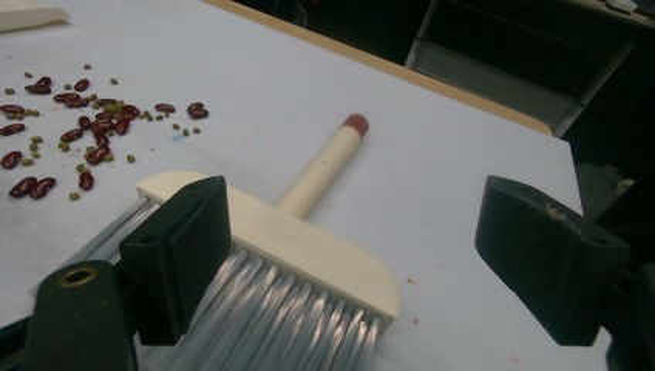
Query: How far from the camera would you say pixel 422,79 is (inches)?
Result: Around 19 in.
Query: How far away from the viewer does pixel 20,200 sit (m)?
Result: Around 0.19 m.
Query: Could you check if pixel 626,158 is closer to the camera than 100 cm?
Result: Nope.
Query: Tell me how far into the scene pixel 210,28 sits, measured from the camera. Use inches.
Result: Around 17 in.
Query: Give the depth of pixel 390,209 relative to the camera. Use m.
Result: Around 0.25 m.
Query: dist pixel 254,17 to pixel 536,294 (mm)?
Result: Around 548 mm.
